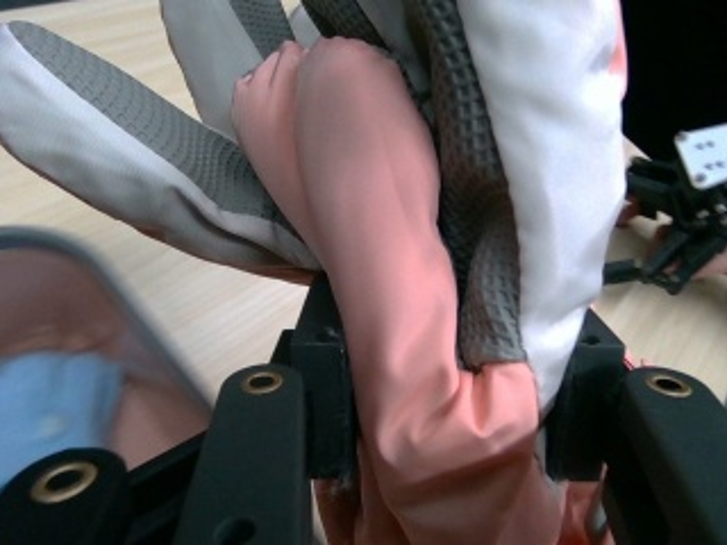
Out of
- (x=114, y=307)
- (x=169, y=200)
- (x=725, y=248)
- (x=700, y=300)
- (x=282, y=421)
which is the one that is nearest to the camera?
(x=282, y=421)

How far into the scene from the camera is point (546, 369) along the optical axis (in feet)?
0.243

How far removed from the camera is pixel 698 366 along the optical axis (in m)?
0.419

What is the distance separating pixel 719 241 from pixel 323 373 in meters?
0.420

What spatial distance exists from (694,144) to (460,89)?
391 mm

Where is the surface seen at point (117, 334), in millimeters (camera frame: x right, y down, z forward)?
(-122, 31, 252)

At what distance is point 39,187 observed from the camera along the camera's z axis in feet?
1.031

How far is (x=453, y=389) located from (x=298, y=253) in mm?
40

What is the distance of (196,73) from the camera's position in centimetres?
11.0

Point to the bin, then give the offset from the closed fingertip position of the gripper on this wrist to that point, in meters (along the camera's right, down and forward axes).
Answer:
[46,282], offset (-0.156, -0.003, 0.113)

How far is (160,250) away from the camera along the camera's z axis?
0.317m

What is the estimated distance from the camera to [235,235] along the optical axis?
9.5 cm

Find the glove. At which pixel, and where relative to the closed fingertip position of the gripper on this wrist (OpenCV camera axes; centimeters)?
(444, 282), offset (-0.4, -0.6, -3.9)

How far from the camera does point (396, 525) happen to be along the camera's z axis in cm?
8.5

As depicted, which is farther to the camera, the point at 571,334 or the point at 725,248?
the point at 725,248

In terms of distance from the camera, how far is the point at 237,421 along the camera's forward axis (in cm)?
6.3

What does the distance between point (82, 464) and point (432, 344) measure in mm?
47

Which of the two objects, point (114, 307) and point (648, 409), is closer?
point (648, 409)

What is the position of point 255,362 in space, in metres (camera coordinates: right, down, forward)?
(-0.064, 0.054, 0.299)
